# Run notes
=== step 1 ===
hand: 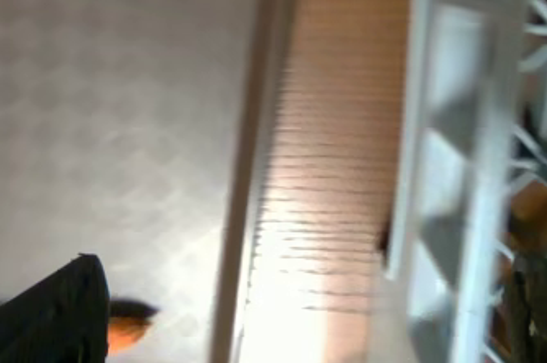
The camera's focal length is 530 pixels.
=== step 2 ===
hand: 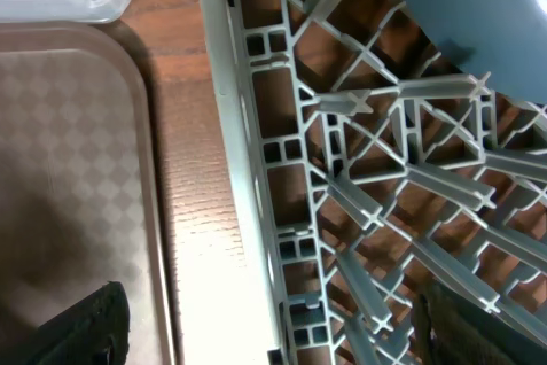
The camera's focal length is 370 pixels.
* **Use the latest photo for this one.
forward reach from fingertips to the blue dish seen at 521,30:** 4 inches
